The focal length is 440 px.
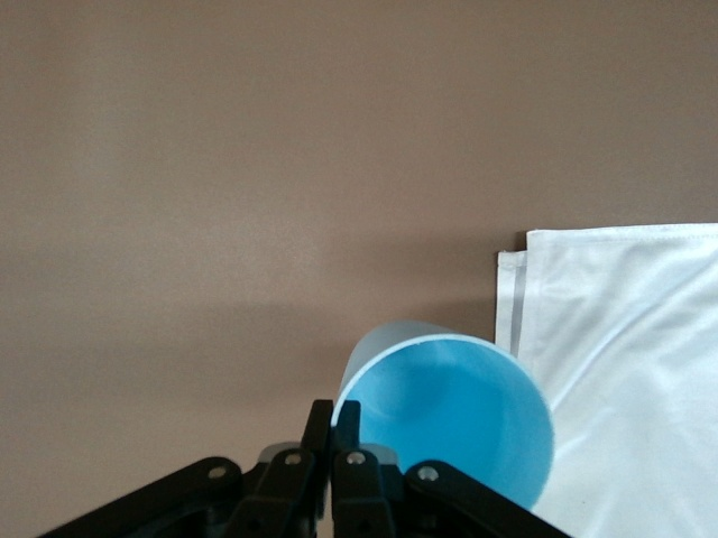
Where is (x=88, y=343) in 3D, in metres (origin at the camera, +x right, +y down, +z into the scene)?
(-0.204, 0.052, 0.321)

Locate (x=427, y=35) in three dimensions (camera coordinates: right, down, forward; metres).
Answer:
(0.046, -0.169, 0.305)

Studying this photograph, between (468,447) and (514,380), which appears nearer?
(514,380)

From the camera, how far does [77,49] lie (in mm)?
313

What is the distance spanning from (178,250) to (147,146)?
0.08m

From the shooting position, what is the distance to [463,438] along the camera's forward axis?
0.20 metres

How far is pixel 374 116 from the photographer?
1.011ft

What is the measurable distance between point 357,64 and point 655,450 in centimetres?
34.8

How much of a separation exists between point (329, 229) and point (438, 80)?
130mm

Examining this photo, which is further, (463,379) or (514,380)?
(463,379)

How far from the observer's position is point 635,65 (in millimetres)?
301

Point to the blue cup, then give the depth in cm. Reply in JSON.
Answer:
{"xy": [449, 415], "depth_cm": 21.5}

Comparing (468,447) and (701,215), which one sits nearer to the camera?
(468,447)

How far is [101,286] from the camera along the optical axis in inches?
12.55

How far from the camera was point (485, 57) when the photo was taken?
0.999 ft

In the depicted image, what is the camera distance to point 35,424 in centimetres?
32.4

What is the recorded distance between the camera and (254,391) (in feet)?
1.04

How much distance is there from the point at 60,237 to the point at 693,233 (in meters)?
0.46
